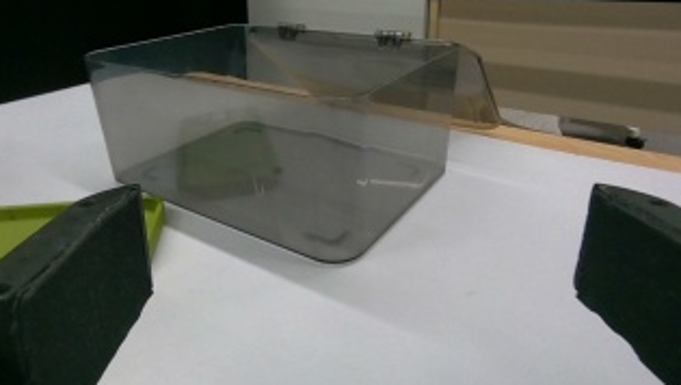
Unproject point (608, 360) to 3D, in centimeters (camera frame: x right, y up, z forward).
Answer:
(11.2, -7.0, 20.3)

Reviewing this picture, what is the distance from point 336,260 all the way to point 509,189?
0.154m

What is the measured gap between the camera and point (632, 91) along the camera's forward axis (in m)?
1.260

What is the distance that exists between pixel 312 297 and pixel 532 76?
4.355 ft

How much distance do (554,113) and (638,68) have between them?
0.237 meters

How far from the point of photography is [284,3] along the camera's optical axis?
1.689 meters

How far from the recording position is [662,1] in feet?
2.931

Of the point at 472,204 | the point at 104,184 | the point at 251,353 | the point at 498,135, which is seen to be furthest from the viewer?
the point at 498,135

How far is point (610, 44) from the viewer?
1.233 meters

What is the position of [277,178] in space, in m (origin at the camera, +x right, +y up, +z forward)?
(-0.035, 0.008, 0.257)

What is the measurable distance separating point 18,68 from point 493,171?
1.399 meters

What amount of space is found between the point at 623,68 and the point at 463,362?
4.302 ft

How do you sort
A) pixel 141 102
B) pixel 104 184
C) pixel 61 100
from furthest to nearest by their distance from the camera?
pixel 61 100 → pixel 104 184 → pixel 141 102

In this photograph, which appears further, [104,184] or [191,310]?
[104,184]

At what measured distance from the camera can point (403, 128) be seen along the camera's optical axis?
27.0 centimetres

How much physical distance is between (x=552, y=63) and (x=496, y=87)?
0.172 metres

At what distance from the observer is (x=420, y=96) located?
0.279m

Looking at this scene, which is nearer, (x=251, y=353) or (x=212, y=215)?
(x=251, y=353)

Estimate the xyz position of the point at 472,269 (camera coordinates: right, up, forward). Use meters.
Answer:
(0.071, -0.042, 0.261)

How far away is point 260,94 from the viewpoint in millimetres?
239

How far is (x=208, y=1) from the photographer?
1527 mm

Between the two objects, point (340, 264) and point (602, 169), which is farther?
point (602, 169)

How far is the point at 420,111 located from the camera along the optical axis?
0.939ft
